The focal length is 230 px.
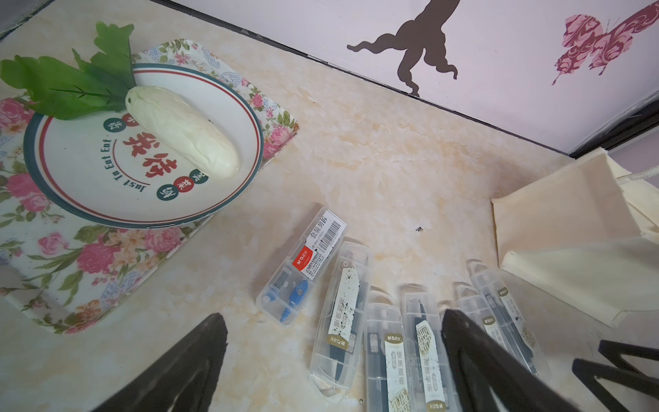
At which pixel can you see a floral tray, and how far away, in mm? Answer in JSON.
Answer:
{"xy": [107, 270], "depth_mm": 196}

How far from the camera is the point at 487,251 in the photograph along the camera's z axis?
0.36m

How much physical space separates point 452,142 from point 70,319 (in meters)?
0.56

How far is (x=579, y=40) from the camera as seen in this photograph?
17.93 inches

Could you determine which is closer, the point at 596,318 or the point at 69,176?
the point at 69,176

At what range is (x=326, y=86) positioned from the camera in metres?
0.41

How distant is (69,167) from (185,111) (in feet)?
0.35

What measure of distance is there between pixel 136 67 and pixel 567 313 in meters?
0.68

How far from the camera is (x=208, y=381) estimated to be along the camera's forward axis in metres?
0.08

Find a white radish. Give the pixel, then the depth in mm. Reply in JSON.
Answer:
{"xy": [181, 132], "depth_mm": 220}

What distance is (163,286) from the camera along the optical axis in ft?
0.68

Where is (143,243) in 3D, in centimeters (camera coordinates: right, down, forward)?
(-17.4, 3.9, 21.3)

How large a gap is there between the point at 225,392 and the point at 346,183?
0.803 feet

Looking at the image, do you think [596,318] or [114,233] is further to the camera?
[596,318]

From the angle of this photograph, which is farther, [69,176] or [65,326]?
[69,176]

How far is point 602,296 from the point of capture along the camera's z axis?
35.6cm

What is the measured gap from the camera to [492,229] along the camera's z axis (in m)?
0.39

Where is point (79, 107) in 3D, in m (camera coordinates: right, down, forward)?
(-0.248, -0.083, 0.226)

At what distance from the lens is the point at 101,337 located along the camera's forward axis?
0.587ft
